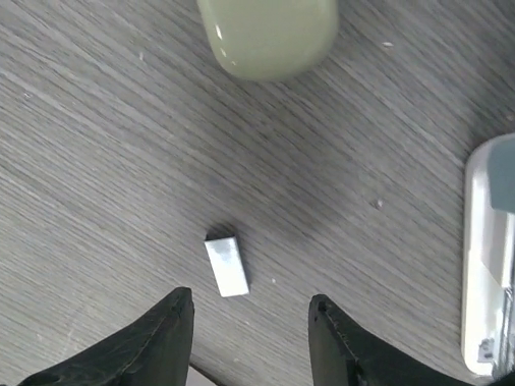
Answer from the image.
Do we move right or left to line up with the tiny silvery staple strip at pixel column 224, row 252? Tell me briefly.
Left, judging by the image.
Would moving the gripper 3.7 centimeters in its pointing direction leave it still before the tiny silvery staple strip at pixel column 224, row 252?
No
